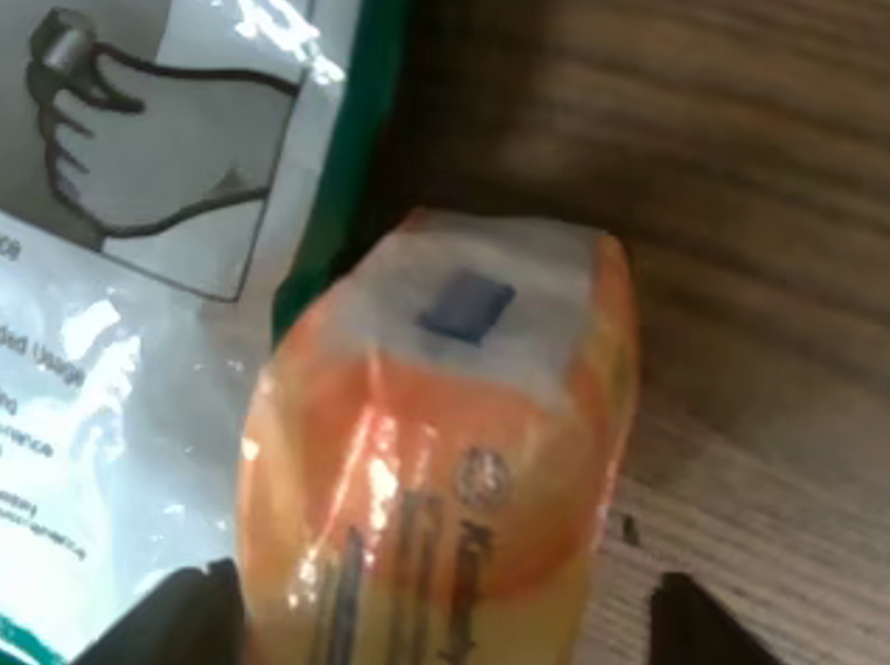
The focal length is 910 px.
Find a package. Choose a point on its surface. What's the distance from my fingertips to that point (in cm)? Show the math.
Where the fingertips would meet: at (416, 623), depth ≈ 9.5 cm
Package: at (447, 385), depth ≈ 7.3 cm
Ahead = object depth − fingertip depth = 7.3 − 9.5 = -2.2 cm
Right of the fingertips ≈ 0.3 cm
Down from the fingertips ≈ -2.7 cm
Distance = √(ahead² + right² + down²) = √((-2.2)² + 0.3² + (-2.7)²) = 3.5 cm
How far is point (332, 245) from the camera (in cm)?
9.8
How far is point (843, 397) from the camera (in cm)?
10.0
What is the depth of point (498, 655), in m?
0.074
